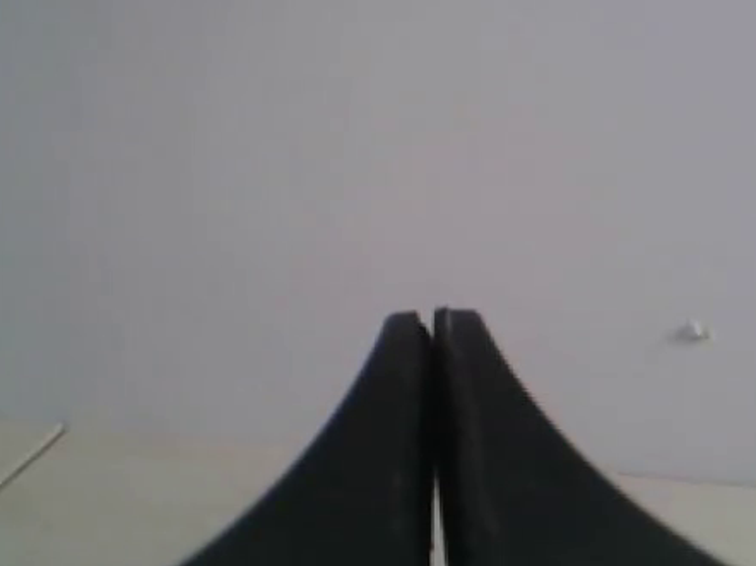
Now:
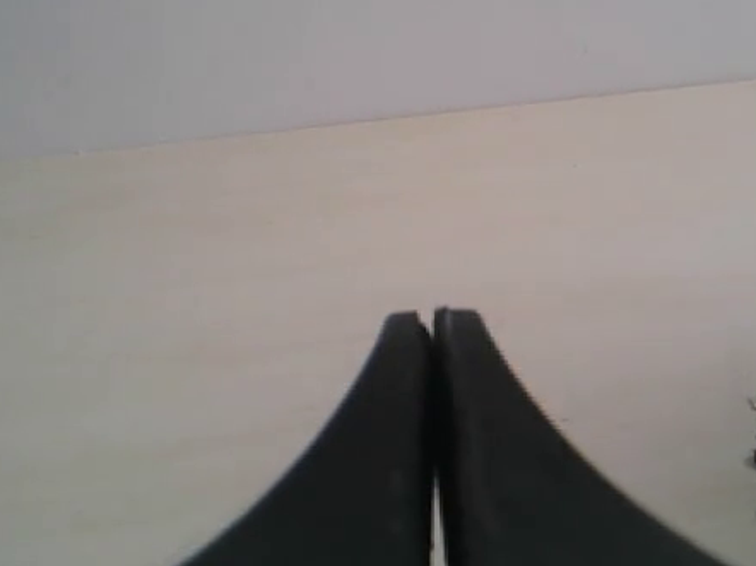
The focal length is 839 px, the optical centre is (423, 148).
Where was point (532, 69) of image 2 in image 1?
[733, 454]
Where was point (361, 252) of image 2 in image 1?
out of view
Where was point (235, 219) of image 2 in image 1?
out of view
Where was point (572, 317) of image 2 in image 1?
out of view
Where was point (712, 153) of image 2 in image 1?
out of view
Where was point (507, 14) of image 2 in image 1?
[710, 392]
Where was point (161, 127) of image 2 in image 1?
hidden
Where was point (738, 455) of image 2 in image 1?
out of view
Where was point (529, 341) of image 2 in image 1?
out of view
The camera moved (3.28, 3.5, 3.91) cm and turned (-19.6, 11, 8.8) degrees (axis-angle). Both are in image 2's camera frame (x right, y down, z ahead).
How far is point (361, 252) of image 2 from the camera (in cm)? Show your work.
In image 1: out of view, so can't triangulate
Depth by eye ≈ 53.9 cm
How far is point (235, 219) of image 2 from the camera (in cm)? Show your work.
In image 1: out of view, so can't triangulate
Depth by eye ≈ 58.9 cm
